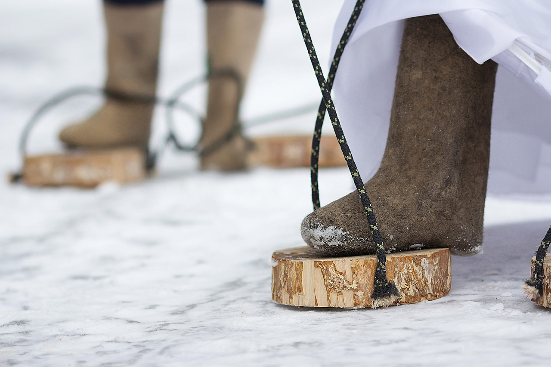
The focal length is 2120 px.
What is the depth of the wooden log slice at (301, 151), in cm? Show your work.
Edge pixels: (249, 154), (342, 154)
True size ≈ 30.5 cm
Size in the image = 342 - 249 = 93 px
Depth = focal length · true size / size in the image = 2120 · 30.5 / 93 = 695.3 cm
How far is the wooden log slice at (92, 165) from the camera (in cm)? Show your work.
Edge pixels: (22, 172), (145, 165)
True size ≈ 37.8 cm
Size in the image = √((145 - 22)² + (172 - 165)²) = 123 px
Depth = focal length · true size / size in the image = 2120 · 37.8 / 123 = 651.5 cm
